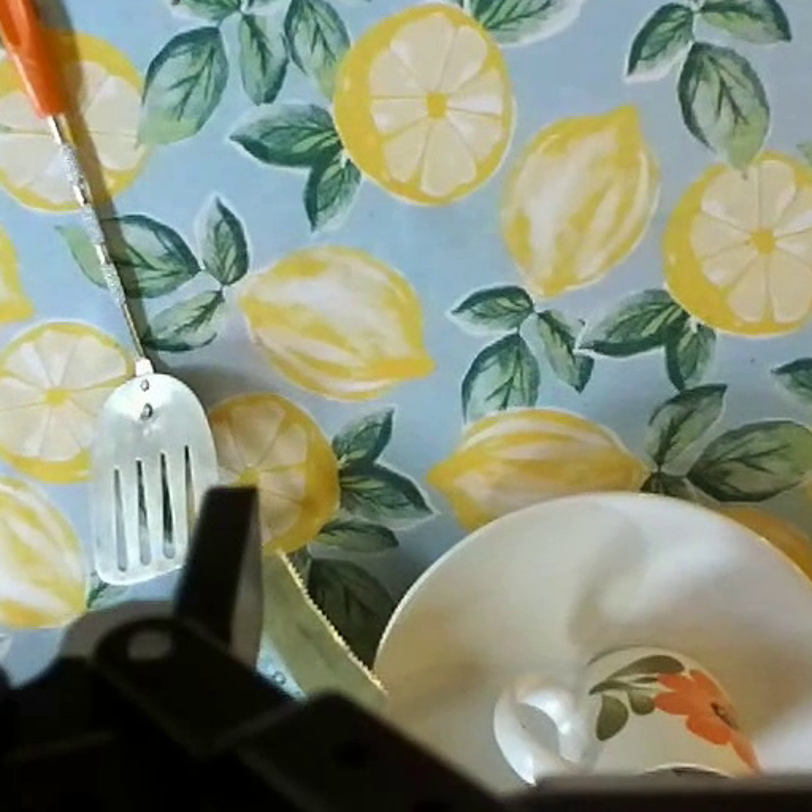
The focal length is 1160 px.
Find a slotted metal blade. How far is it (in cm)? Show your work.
Pixel: (154, 476)
Edges: (155, 373), (155, 578)
Size in the image = 578 − 373 = 205 px
Real size ≈ 9.1 cm
Depth = focal length × real size ÷ size in the image = 1160 × 9.1 ÷ 205 = 51.5 cm
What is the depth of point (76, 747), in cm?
11.1
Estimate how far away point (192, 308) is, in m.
0.52
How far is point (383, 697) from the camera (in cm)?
51.9
